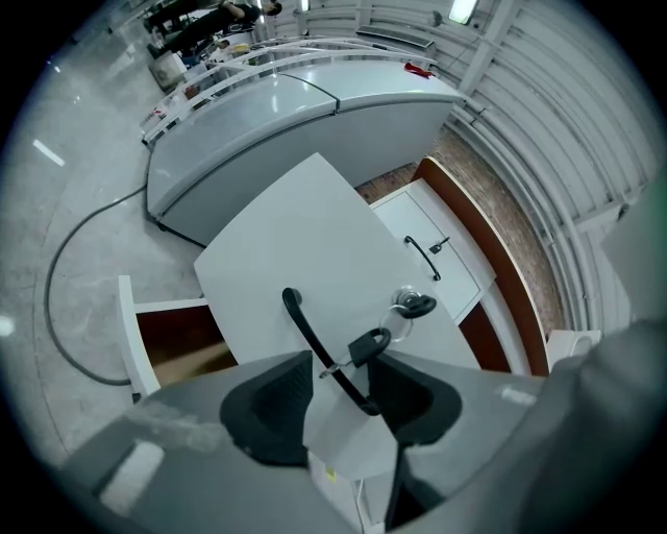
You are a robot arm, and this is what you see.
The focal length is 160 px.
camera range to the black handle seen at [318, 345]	4 inches
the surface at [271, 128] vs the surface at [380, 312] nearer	the surface at [380, 312]
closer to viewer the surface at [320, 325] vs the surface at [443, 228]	the surface at [320, 325]
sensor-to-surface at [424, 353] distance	4 inches
